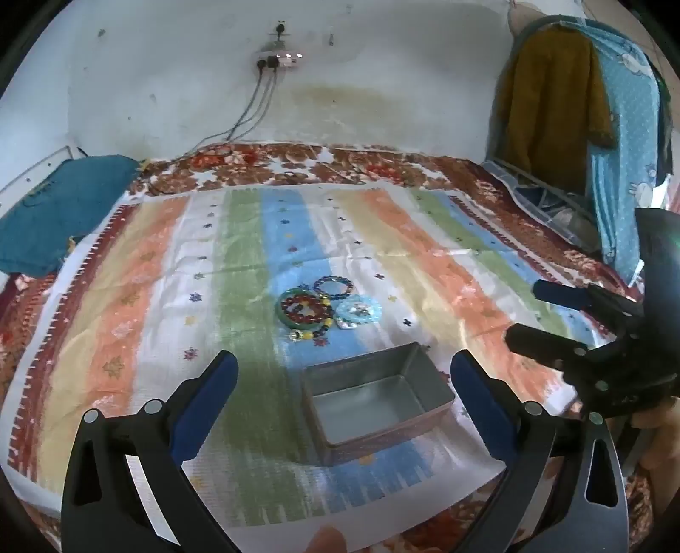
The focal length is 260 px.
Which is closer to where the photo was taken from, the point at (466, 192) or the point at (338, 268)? For the point at (466, 192) versus the point at (338, 268), closer to the camera is the point at (338, 268).
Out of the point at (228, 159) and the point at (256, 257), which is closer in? The nearer to the camera, of the point at (228, 159) and the point at (256, 257), is the point at (256, 257).
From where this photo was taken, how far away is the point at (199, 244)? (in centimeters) From the viewpoint of this photo, the point at (199, 244) is 49.1 centimeters away.
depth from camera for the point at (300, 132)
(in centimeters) Looking through the camera, the point at (300, 132) is about 94.2 centimeters away.
